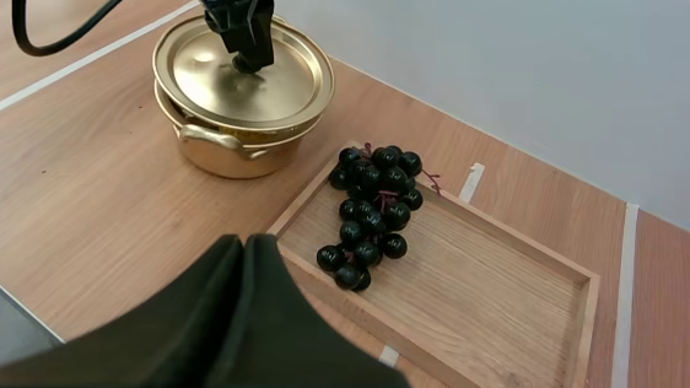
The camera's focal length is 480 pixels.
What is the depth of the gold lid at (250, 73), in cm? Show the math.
True size: about 17.2 cm
Edges: (155, 72), (333, 75)
Apparent size = sqrt((333 - 155)^2 + (75 - 72)^2) = 178 px
Depth = focal length * true size / apparent size = 480 * 17.2 / 178 = 46.4 cm
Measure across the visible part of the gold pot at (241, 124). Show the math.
True size: about 16.1 cm
Edges: (156, 97), (330, 97)
Apparent size = 330 - 156 = 174 px
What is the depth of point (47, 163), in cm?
44.8
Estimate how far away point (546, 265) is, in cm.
43.8
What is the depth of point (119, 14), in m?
0.65
